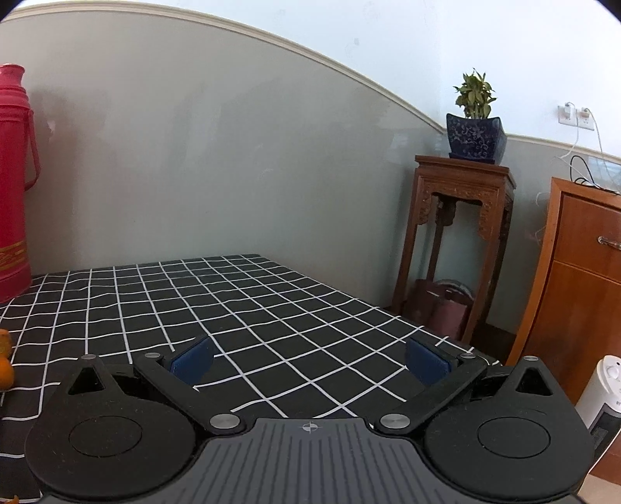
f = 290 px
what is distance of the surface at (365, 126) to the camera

80.7 cm

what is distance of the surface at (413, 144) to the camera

99.5 cm

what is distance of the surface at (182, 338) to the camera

28.3 cm

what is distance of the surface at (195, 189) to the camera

54.6 cm

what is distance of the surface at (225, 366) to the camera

25.1 cm

